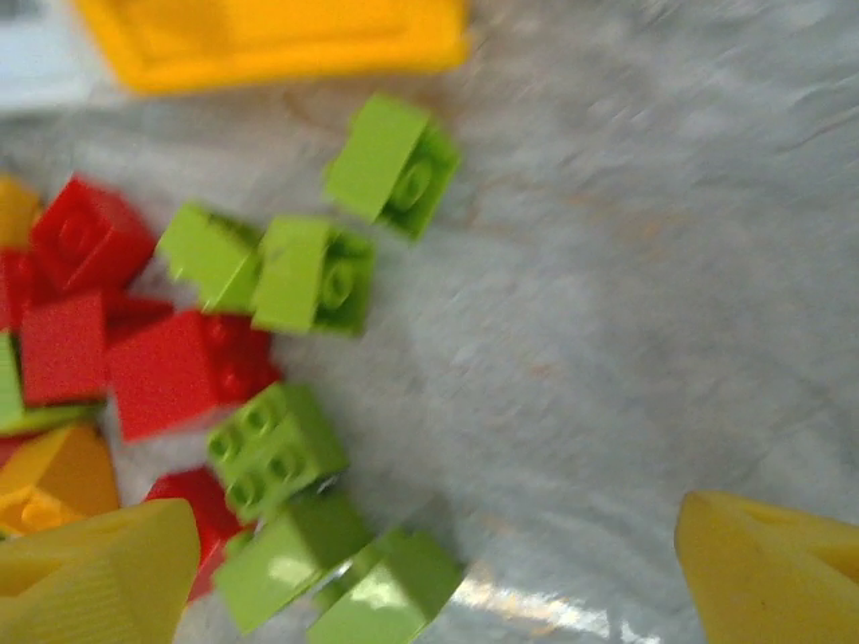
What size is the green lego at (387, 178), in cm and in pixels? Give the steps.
Actual size ≈ 3.2 cm
Edges: (367, 219), (422, 110)
Apparent size = √((422 − 367)² + (219 − 110)²) = 122 px
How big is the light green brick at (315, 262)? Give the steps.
Actual size ≈ 3.1 cm
Edges: (306, 333), (321, 220)
Apparent size = √((321 − 306)² + (333 − 220)²) = 114 px
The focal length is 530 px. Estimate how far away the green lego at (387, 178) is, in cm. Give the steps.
Depth = focal length × actual size / apparent size = 530 × 3.2 / 122 = 13.9 cm
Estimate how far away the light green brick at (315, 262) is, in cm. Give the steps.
Depth = focal length × actual size / apparent size = 530 × 3.1 / 114 = 14.4 cm
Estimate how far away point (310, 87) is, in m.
0.19
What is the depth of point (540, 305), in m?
0.15
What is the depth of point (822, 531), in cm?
7.3
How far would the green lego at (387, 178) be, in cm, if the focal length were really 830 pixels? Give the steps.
Depth = focal length × actual size / apparent size = 830 × 3.2 / 122 = 21.8 cm
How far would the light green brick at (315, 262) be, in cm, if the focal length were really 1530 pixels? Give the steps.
Depth = focal length × actual size / apparent size = 1530 × 3.1 / 114 = 41.6 cm
